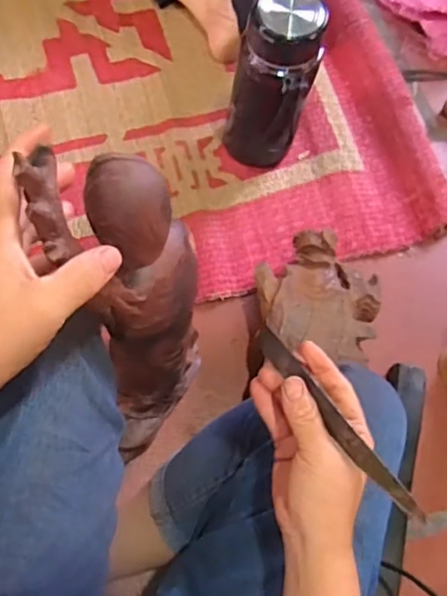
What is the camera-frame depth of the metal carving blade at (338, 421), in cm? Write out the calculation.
Opposite edges: (258, 331), (417, 519)
Actual span across the line of sight ≈ 16.8 cm
Span in the image = √((417 − 258)² + (519 − 331)²) = 246 px
Focal length ≈ 570 px
Depth = focal length × actual span ÷ span in the image = 570 × 16.8 ÷ 246 = 38.9 cm
